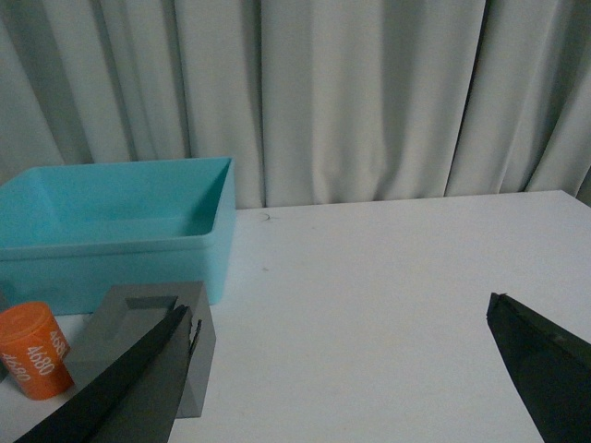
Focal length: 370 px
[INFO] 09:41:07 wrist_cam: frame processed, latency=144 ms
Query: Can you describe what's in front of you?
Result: A teal open-topped bin, a grey block with a recess and an orange patterned cylinder sit on the left of a white table, with pale curtains behind and two dark gripper fingers in the foreground.
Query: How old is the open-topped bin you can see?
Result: Can't tell from the photo.
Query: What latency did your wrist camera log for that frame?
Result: The logged latency was 144 ms.
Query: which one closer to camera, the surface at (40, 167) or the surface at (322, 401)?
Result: surface at (322, 401)
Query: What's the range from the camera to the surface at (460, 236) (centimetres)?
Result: 54.8
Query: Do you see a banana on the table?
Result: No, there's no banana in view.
